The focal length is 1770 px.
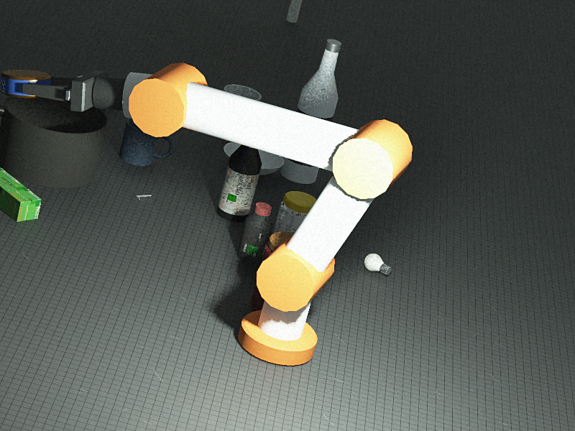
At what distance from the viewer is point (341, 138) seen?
2.801 m

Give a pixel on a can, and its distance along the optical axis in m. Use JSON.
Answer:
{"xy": [20, 77], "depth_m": 2.949}

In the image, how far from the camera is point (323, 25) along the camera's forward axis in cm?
460.6

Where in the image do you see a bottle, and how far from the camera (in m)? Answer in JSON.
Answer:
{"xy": [239, 184], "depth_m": 3.360}

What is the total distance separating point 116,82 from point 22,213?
370 millimetres

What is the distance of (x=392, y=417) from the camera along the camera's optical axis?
286.9 centimetres

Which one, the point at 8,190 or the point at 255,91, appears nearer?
the point at 8,190

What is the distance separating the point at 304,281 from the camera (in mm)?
2869

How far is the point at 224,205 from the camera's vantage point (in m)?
3.385

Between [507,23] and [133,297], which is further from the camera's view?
[507,23]

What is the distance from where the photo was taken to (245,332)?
9.657 feet

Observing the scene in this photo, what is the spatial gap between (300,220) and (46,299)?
0.509m

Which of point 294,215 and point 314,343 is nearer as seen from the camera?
point 314,343

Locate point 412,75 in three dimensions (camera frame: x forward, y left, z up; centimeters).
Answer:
(442.3, -31.2, 35.1)

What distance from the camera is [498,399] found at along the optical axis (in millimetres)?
3014

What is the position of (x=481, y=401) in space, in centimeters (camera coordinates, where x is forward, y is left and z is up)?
(299.0, -32.7, -31.5)

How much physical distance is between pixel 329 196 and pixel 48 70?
4.010 feet

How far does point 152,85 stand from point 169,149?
646 mm

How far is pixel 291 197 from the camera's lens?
3.205 meters
